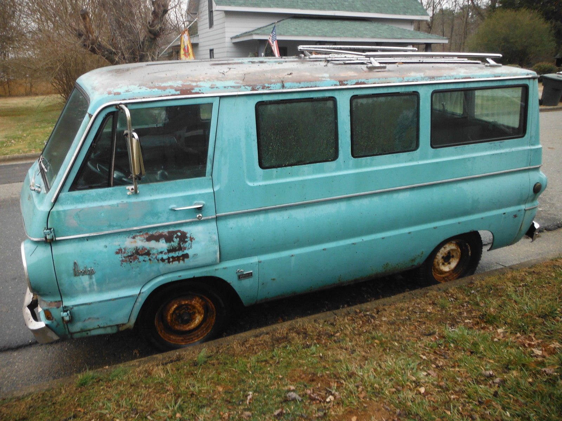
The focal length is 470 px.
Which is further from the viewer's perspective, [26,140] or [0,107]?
[0,107]

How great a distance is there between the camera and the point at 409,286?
203 inches

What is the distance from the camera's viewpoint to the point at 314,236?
13.2 feet

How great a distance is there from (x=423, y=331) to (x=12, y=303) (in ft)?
13.4

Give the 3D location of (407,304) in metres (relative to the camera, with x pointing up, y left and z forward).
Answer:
(-0.88, -1.18, 4.39)

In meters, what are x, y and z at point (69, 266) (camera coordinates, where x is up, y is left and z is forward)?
(-0.39, 1.49, 3.32)

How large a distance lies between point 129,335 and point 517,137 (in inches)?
166

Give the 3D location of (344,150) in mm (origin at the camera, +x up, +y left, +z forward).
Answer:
(511, -535, 4004)

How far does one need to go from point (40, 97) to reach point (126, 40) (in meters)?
18.6

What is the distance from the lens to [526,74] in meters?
4.73

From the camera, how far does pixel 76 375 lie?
3.54 metres

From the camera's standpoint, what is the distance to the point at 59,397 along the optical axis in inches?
125

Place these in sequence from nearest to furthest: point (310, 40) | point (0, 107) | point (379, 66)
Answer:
point (379, 66), point (310, 40), point (0, 107)

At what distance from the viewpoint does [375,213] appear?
4.21 meters

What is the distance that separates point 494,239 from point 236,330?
2.81 m

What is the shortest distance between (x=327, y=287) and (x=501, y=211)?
1.98 metres

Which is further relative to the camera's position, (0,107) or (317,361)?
(0,107)

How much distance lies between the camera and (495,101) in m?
4.62

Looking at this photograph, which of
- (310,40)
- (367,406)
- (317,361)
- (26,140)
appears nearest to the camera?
(367,406)

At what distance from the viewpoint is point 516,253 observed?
596 cm

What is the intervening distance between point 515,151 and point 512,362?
2301mm

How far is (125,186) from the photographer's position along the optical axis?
3.41m
